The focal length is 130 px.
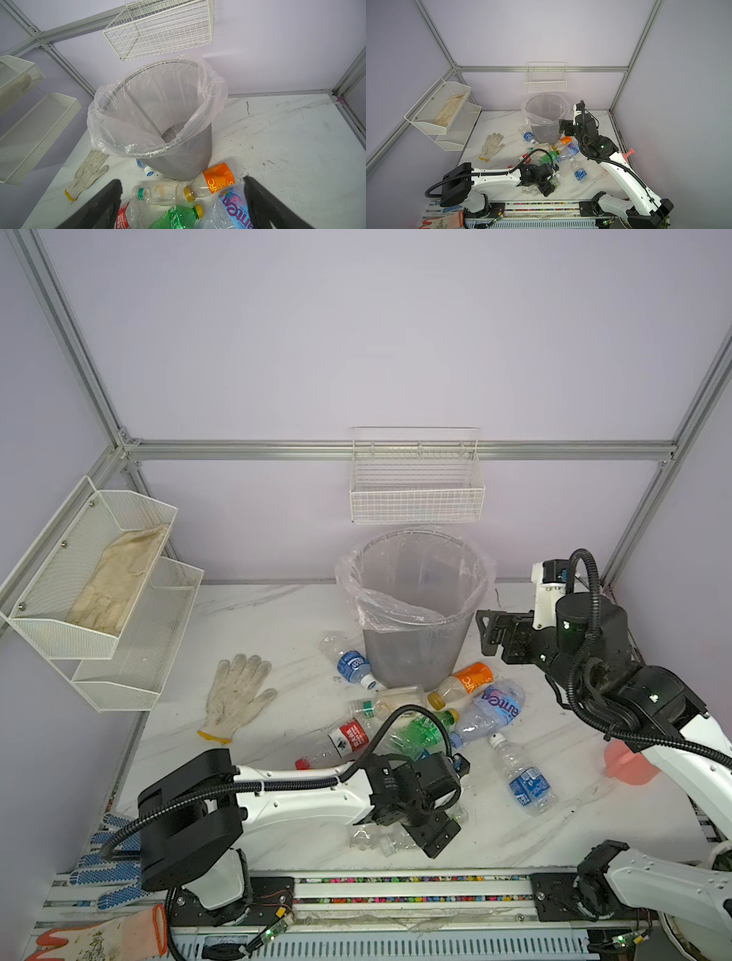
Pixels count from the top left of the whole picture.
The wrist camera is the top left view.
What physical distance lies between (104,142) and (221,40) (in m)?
0.455

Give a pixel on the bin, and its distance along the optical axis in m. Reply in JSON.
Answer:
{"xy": [188, 158], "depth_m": 0.299}

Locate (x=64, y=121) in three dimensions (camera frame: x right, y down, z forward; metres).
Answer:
(-0.486, 0.041, 0.538)

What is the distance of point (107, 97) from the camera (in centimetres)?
31.8

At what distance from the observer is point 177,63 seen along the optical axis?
357 millimetres

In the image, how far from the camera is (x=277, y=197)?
345 millimetres

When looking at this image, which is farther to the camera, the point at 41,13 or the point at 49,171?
the point at 49,171

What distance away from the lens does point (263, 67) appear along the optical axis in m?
0.493

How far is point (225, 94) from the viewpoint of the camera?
0.255 metres

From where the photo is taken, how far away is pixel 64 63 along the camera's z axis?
65.1cm

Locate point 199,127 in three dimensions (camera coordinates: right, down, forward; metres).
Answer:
(0.031, 0.027, 0.215)

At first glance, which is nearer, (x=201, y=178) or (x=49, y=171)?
(x=201, y=178)

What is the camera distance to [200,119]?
21.7 centimetres

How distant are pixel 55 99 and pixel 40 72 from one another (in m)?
0.164

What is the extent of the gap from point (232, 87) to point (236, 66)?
10.0 centimetres

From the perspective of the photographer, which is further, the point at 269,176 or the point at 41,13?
the point at 41,13

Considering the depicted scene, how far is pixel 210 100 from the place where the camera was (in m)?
0.230

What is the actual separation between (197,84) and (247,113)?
1.044 ft
